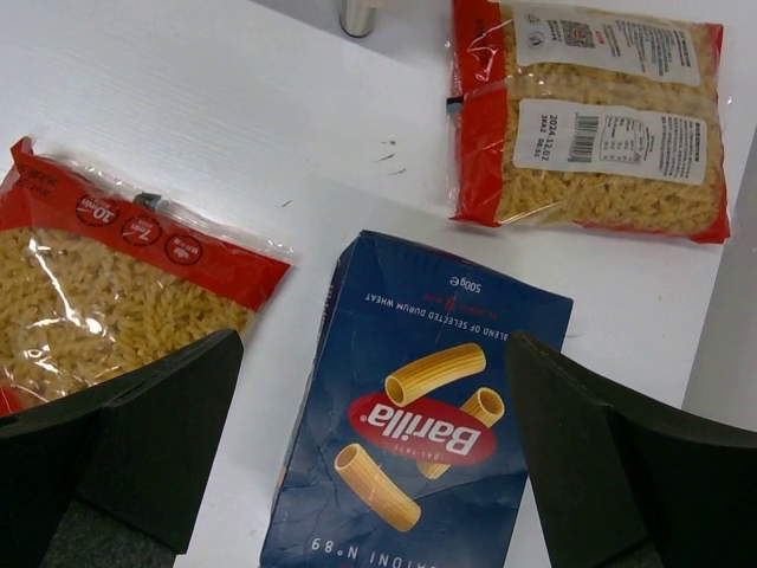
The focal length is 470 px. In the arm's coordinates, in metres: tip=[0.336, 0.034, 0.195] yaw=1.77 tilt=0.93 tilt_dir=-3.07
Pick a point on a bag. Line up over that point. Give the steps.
Bag: pixel (587, 123)
Going straight down, the gripper lands at: (345, 324)
Error right in the picture ≈ 0.164 m
Error up in the picture ≈ 0.133 m
Picture right, in the arm's axes = (cos(yaw), sin(yaw)) = (cos(1.77), sin(1.77)) = (-0.198, 0.980)
Picture up, in the arm's axes = (-sin(yaw), cos(yaw)) = (-0.980, -0.198)
Move = error right × picture right + error up × picture up = 0.164 × (-0.198, 0.980) + 0.133 × (-0.980, -0.198) = (-0.163, 0.134) m
Goal = tip + move = (0.336, 0.034) + (-0.163, 0.134) = (0.173, 0.168) m
Distance to move = √((-0.163)² + 0.134²) = 0.211 m
Lined up already (within 0.02 m)? 0.211 ≥ 0.02, so no
